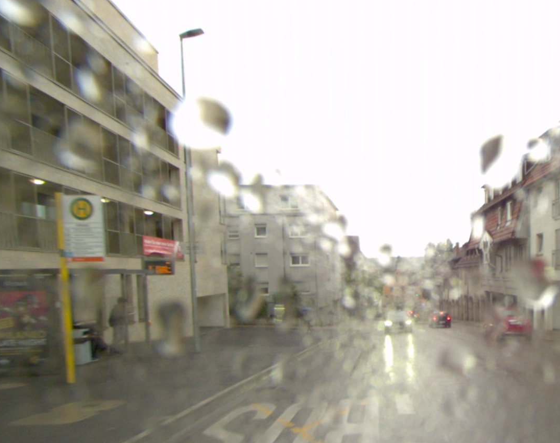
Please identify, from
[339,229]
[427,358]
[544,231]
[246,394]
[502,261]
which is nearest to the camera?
[246,394]

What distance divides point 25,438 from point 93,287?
34.3ft

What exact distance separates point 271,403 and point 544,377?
5610 mm

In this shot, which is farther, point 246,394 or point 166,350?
point 166,350

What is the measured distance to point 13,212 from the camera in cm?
1714

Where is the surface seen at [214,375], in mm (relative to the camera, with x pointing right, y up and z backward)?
(-1462, -3706, -11854)

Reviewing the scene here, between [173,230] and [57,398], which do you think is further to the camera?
[173,230]

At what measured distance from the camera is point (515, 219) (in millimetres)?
29451

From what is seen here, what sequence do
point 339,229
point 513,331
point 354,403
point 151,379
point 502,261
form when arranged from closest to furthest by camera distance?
point 354,403
point 151,379
point 513,331
point 502,261
point 339,229

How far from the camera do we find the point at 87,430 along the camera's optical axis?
6842 millimetres

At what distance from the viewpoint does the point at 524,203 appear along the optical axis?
28238 millimetres

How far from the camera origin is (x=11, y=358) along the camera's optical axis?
40.5ft

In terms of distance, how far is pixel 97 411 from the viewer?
26.3 feet

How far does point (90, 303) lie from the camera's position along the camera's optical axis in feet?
54.5

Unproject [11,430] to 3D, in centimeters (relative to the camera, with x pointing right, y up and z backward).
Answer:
(-342, -283, -719)

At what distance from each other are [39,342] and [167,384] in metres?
3.31

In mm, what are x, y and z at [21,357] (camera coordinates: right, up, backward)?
(-5509, -3148, -12298)

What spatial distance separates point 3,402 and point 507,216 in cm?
3094

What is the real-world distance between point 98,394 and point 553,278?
23118 mm

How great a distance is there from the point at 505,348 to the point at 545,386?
8.66 meters

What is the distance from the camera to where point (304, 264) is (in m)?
47.3

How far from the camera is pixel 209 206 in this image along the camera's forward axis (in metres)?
34.7
